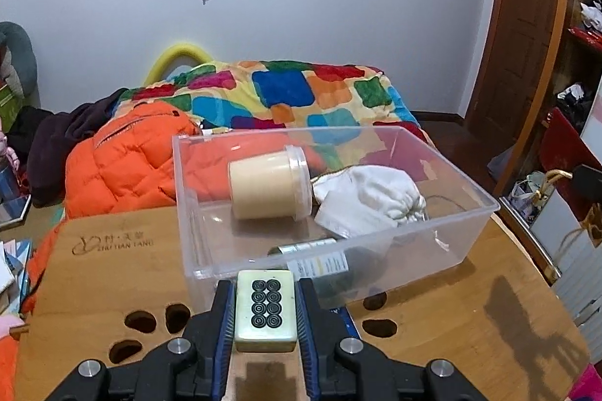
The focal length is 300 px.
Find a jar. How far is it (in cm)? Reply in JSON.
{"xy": [267, 190], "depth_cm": 24.8}
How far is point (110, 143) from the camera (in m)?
0.377
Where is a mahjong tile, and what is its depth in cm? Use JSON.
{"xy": [265, 309], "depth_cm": 11.5}
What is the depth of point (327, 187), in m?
0.282
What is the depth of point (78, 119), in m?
0.745
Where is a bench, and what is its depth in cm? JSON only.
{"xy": [462, 327], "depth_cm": 19.6}
